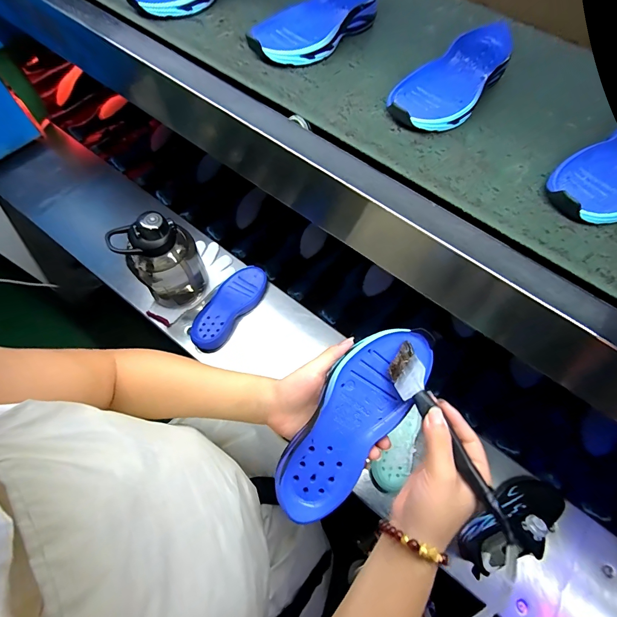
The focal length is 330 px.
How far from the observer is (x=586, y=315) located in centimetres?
31.0

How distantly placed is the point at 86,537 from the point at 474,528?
0.63m

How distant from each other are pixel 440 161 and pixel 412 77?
0.13 metres

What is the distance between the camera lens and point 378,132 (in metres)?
0.40

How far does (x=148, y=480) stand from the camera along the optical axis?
22.0cm

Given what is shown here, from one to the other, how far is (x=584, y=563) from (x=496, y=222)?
26.63 inches

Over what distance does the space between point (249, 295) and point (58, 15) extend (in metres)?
0.52

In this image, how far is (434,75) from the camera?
1.403 feet

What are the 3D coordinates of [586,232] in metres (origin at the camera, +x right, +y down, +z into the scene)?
(0.299, -0.082, 0.357)

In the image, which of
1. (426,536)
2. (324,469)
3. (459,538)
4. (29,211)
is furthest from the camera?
(29,211)

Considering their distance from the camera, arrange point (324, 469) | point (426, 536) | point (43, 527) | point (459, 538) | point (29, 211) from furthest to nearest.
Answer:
point (29, 211) > point (459, 538) > point (324, 469) > point (426, 536) > point (43, 527)

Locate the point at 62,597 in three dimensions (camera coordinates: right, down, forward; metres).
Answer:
(-0.106, 0.125, 0.144)

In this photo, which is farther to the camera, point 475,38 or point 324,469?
point 475,38

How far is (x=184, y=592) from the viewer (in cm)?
19.4

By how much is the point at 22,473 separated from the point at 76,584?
59 millimetres

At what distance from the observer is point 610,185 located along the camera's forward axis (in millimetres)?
368

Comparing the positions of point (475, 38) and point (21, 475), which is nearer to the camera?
point (21, 475)

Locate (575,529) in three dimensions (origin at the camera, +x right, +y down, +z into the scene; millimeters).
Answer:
(499, 413, 619)

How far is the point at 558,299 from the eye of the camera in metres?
0.32

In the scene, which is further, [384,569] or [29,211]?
[29,211]

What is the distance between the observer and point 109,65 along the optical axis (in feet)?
1.60

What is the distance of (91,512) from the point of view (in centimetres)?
17.1

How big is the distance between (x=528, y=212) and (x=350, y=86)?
0.906ft
